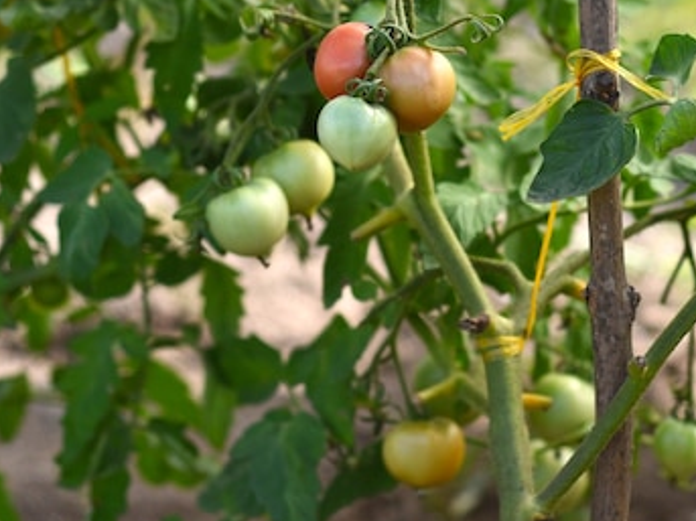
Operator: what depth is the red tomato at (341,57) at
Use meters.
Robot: 1.27 m.
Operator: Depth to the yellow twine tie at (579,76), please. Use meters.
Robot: Its depth is about 1.32 m.
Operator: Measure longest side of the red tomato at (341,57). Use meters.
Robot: Approximately 0.05 m.
